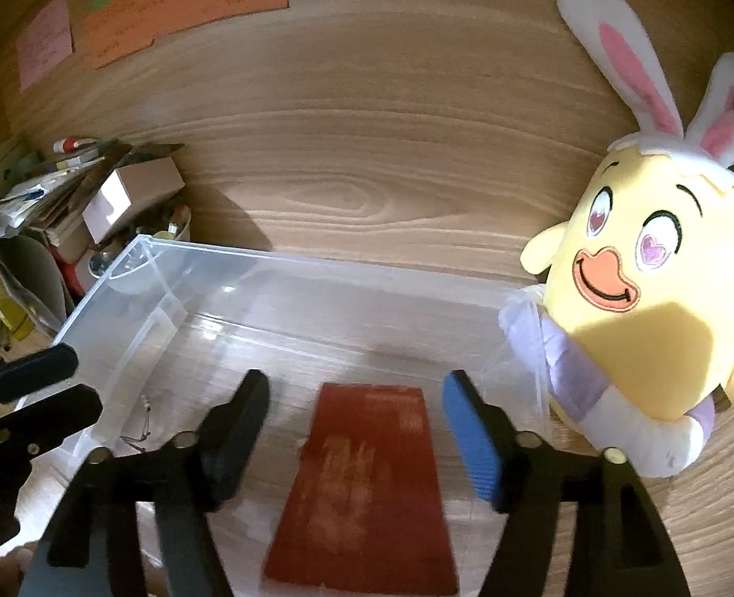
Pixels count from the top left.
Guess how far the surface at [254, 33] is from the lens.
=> The surface at [254, 33] lies at roughly 150 mm from the camera.
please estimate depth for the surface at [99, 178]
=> The z-distance from the camera to the surface at [99, 178] is 172 mm.
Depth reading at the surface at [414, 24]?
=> The depth at the surface at [414, 24] is 138 mm.
